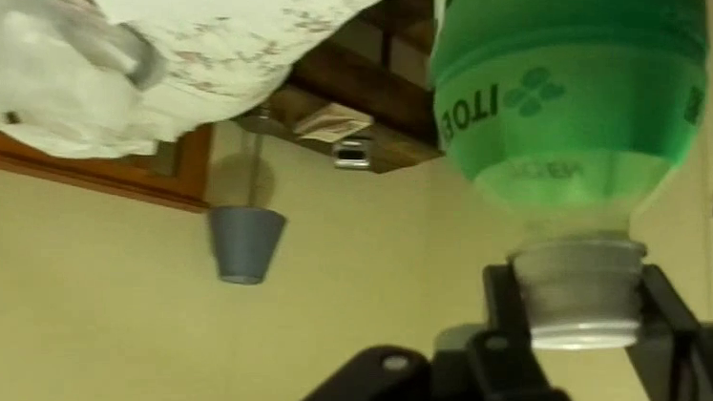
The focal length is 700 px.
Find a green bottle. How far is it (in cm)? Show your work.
Position in the image: (570, 65)
Endpoints: (434, 111), (702, 111)
Span in the image = 702 - 434 = 268 px
True span ≈ 5.8 cm
Distance = focal length × true span / span in the image = 700 × 5.8 / 268 = 15.1 cm
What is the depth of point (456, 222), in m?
2.608
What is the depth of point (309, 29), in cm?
116.2
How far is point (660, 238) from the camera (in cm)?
197.2
